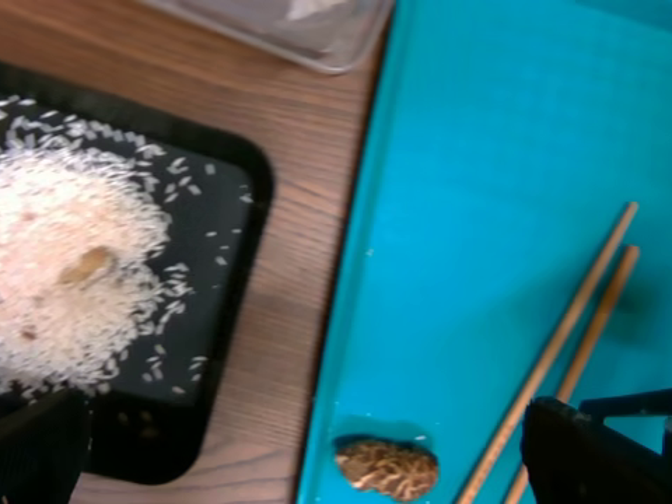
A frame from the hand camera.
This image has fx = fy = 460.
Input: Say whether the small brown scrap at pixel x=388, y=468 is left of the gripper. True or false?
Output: false
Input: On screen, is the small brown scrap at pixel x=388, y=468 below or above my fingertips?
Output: below
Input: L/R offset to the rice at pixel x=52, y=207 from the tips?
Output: 14.0 cm to the left
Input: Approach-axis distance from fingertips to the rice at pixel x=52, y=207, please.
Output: 16.3 cm
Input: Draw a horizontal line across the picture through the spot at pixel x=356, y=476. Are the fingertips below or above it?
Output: above
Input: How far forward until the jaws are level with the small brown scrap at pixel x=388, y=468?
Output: 11.0 cm
